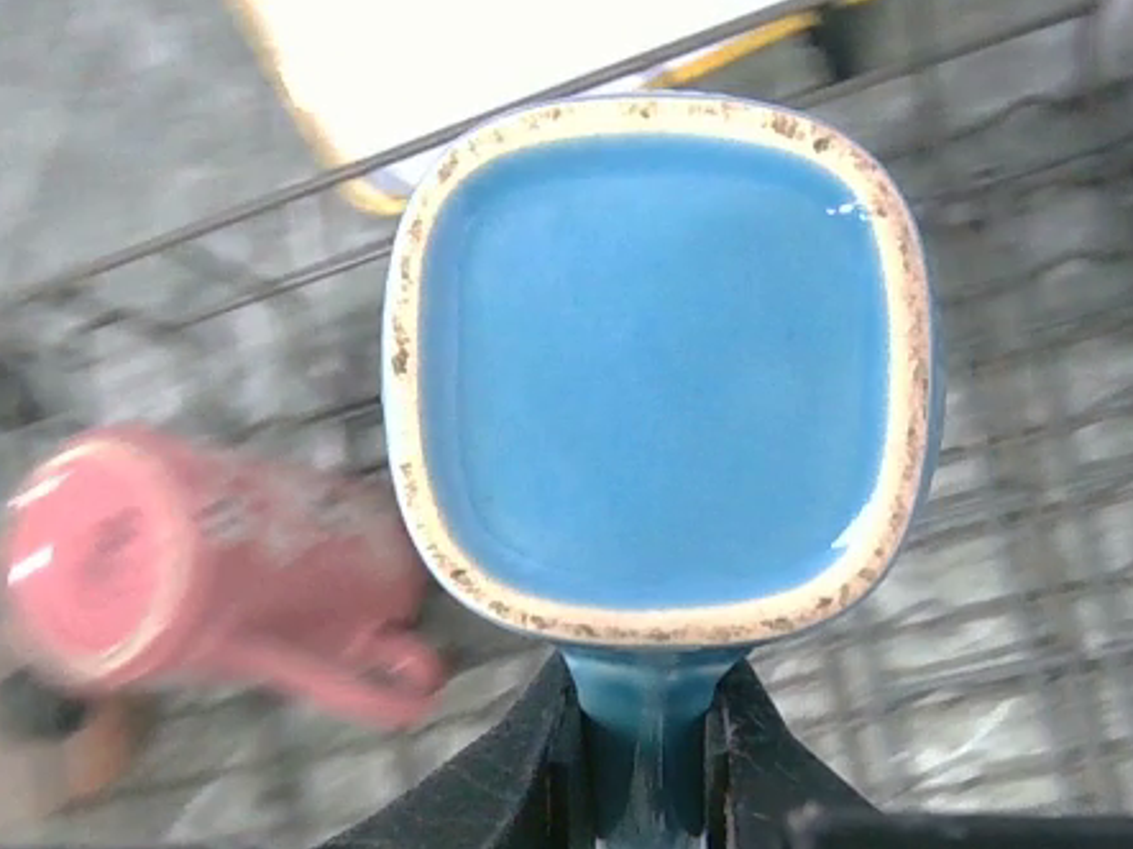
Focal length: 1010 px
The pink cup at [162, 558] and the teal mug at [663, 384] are 0.269 m apart.
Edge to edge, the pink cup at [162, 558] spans 0.074 m.
